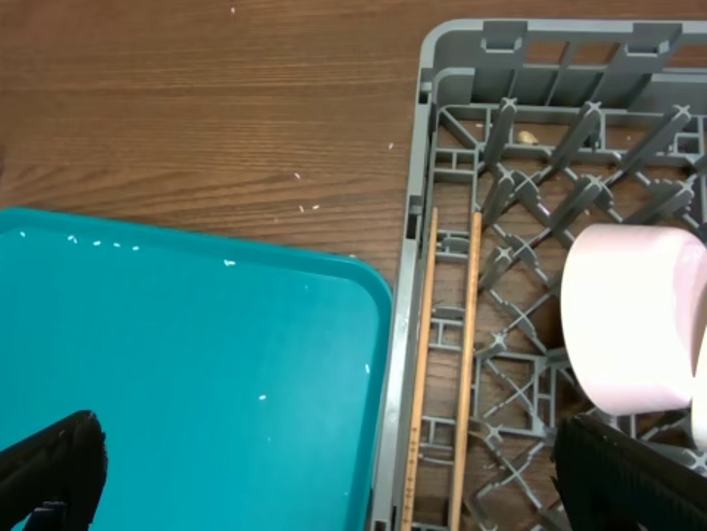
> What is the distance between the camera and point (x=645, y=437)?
That's 33.4 centimeters.
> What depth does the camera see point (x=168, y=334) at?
Estimated at 39.9 centimeters.
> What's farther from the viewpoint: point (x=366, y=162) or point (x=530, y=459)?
My answer is point (x=366, y=162).
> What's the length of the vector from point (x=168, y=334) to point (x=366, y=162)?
Looks like 22.7 centimeters.
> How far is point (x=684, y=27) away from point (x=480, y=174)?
16.0 centimeters or so.
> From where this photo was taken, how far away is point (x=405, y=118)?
Estimated at 43.4 centimeters.
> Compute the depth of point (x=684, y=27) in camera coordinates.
About 31.3 centimeters from the camera.
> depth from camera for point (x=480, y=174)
It's about 40.6 centimeters away.
